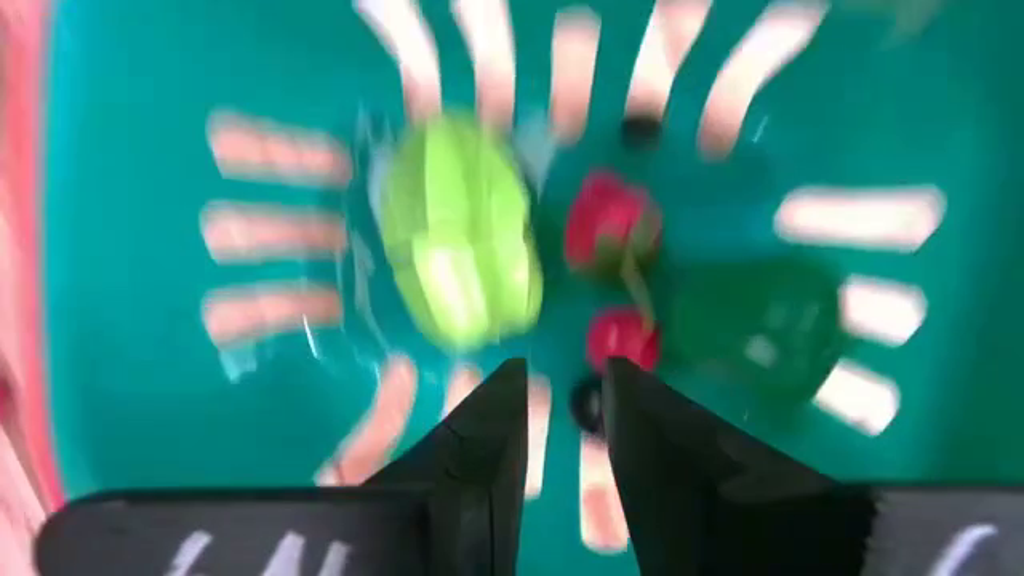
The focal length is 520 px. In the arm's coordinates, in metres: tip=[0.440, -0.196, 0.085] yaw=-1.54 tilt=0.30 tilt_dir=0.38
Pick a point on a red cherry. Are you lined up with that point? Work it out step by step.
Red cherry: at (620, 335)
Where the gripper would land: (575, 321)
Error right in the picture: about 0.015 m
Error up in the picture: about -0.002 m
Picture right, in the arm's axes = (cos(yaw), sin(yaw)) = (cos(-1.54), sin(-1.54)) = (0.031, -1.000)
Picture up, in the arm's axes = (-sin(yaw), cos(yaw)) = (1.000, 0.031)
Move = error right * picture right + error up * picture up = 0.015 * (0.031, -1.000) + (-0.002) * (1.000, 0.031) = (-0.002, -0.015) m
Target = tip + move = (0.440, -0.196) + (-0.002, -0.015) = (0.438, -0.211) m
Distance to move = sqrt((-0.002)^2 + (-0.015)^2) = 0.015 m
Lined up (within 0.02 m)? 0.015 < 0.02, so yes
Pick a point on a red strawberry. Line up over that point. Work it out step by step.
Red strawberry: at (613, 226)
Where the gripper would land: (575, 321)
Error right in the picture: about 0.011 m
Error up in the picture: about 0.033 m
Picture right, in the arm's axes = (cos(yaw), sin(yaw)) = (cos(-1.54), sin(-1.54)) = (0.031, -1.000)
Picture up, in the arm's axes = (-sin(yaw), cos(yaw)) = (1.000, 0.031)
Move = error right * picture right + error up * picture up = 0.011 * (0.031, -1.000) + 0.033 * (1.000, 0.031) = (0.033, -0.010) m
Target = tip + move = (0.440, -0.196) + (0.033, -0.010) = (0.473, -0.206) m
Distance to move = sqrt(0.033^2 + (-0.010)^2) = 0.034 m
Lined up before the move (within 0.02 m)? 0.034 >= 0.02, so no
